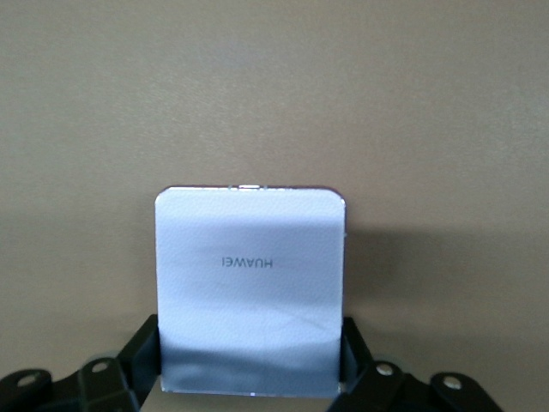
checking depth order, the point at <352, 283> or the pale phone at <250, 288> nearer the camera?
It looks like the pale phone at <250, 288> is nearer.
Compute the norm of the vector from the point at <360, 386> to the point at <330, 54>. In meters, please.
Estimated: 0.131 m.
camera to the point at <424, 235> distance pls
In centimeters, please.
It's roughly 15.2 cm from the lens.
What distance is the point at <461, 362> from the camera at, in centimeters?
The point at <461, 362> sits about 15.6 cm away.
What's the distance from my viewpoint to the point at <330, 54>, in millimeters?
Close to 148 mm.
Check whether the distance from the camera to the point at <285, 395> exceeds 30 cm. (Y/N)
N
